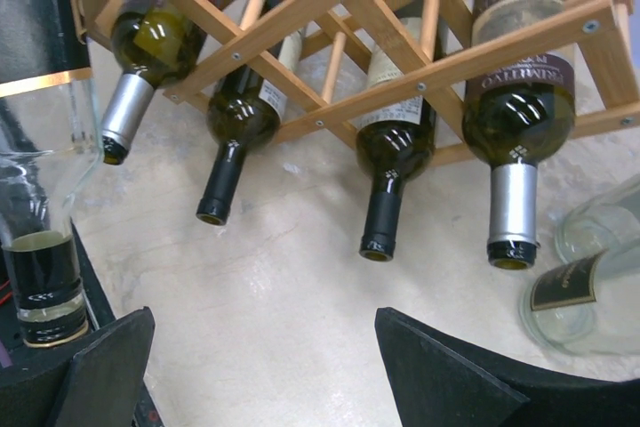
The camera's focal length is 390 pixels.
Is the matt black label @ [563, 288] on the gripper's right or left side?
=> Easy: right.
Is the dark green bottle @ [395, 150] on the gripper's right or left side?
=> Easy: right.
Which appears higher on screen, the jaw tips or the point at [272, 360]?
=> In the picture, the jaw tips appear higher than the point at [272, 360].
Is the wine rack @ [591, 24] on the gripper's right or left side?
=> Easy: right.
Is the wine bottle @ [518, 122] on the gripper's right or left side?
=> Easy: right.
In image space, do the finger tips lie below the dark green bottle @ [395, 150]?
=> Yes.
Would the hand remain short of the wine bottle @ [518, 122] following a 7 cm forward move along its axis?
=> yes
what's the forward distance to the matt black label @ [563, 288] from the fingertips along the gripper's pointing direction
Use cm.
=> 11.1 cm more.
